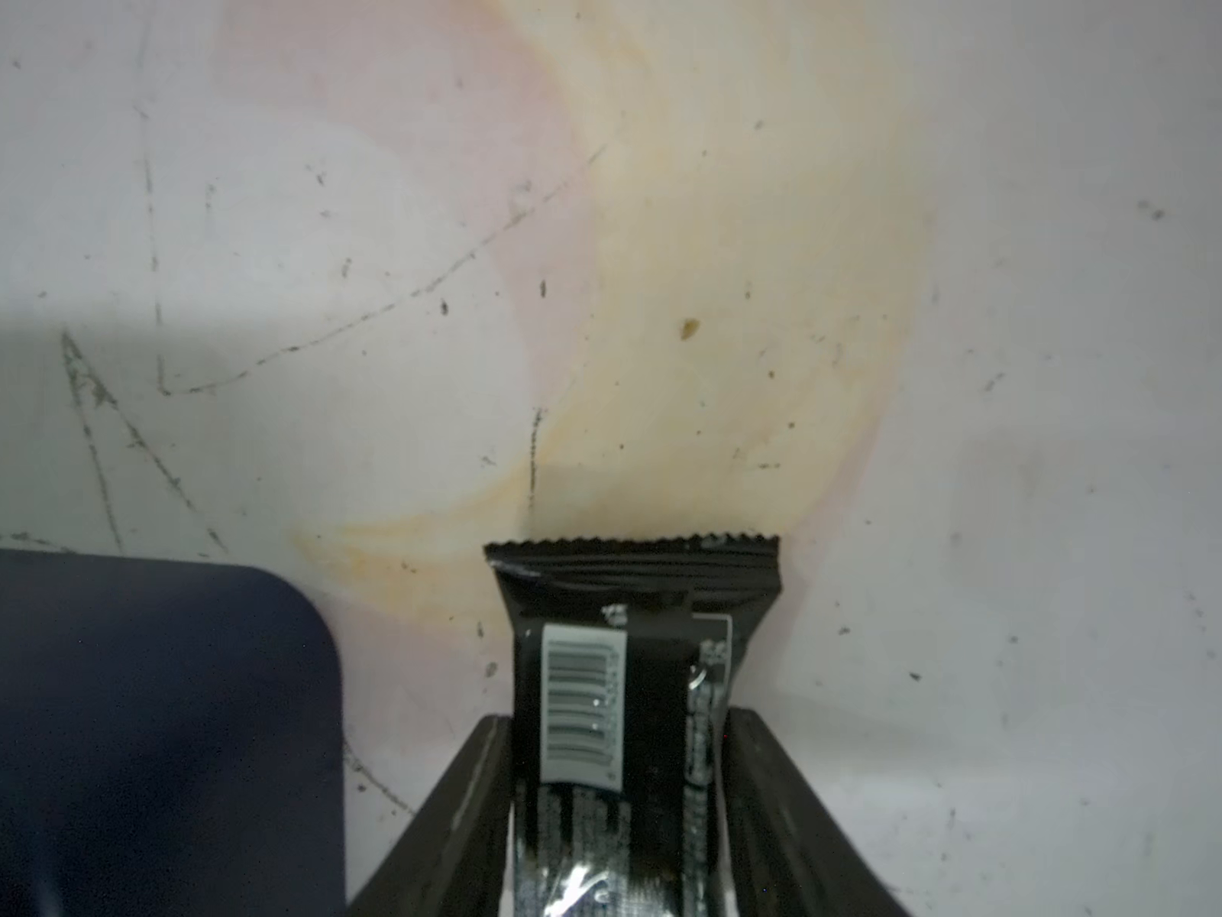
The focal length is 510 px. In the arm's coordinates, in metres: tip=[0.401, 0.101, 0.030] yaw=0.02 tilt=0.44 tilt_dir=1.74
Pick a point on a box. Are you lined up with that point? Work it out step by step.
Box: at (85, 715)
Going straight down, the gripper lands at: (616, 743)
Offset right in the picture ≈ -0.068 m
Offset up in the picture ≈ 0.018 m
Picture right, in the arm's axes = (cos(yaw), sin(yaw)) = (cos(0.02), sin(0.02)) = (1.000, 0.020)
Picture up, in the arm's axes = (-sin(yaw), cos(yaw)) = (-0.020, 1.000)
Move = offset right * picture right + offset up * picture up = -0.068 * (1.000, 0.020) + 0.018 * (-0.020, 1.000) = (-0.068, 0.017) m
Goal = tip + move = (0.401, 0.101) + (-0.068, 0.017) = (0.333, 0.118) m
Distance to move = sqrt((-0.068)^2 + 0.017^2) = 0.070 m
Lined up (within 0.02 m)? 0.070 >= 0.02, so no
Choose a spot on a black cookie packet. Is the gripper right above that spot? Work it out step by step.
Black cookie packet: at (632, 620)
Going straight down, the gripper lands at: (616, 743)
Offset right in the picture ≈ 0.002 m
Offset up in the picture ≈ 0.024 m
Picture right, in the arm's axes = (cos(yaw), sin(yaw)) = (cos(0.02), sin(0.02)) = (1.000, 0.020)
Picture up, in the arm's axes = (-sin(yaw), cos(yaw)) = (-0.020, 1.000)
Move = offset right * picture right + offset up * picture up = 0.002 * (1.000, 0.020) + 0.024 * (-0.020, 1.000) = (0.002, 0.024) m
Goal = tip + move = (0.401, 0.101) + (0.002, 0.024) = (0.403, 0.125) m
Distance to move = sqrt(0.002^2 + 0.024^2) = 0.024 m
Lined up (within 0.02 m)? 0.024 >= 0.02, so no
